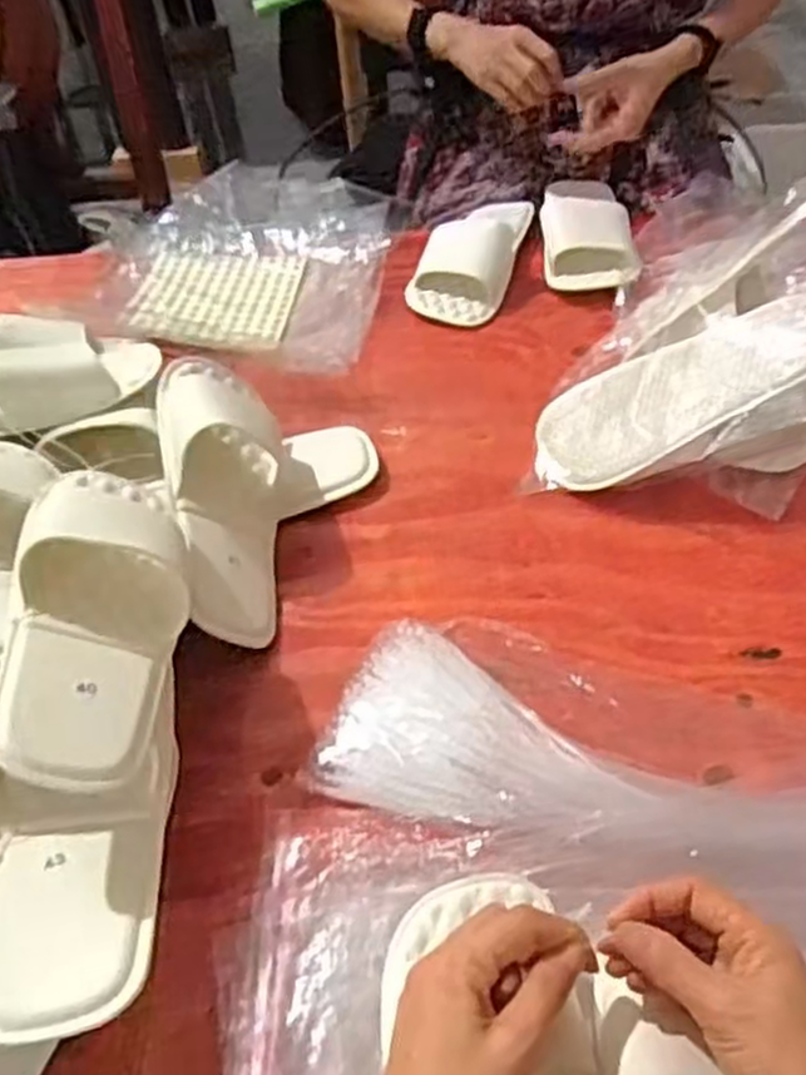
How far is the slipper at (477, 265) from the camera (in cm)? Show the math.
Edges: (501, 203), (456, 327)
Actual span parallel to the image plane ≈ 13.5 cm
Span in pixels = √((501 - 456)² + (327 - 203)²) = 132 px
Focal length ≈ 950 px
Distance from the camera = focal length · actual span / span in pixels = 950 · 13.5 / 132 = 97.2 cm
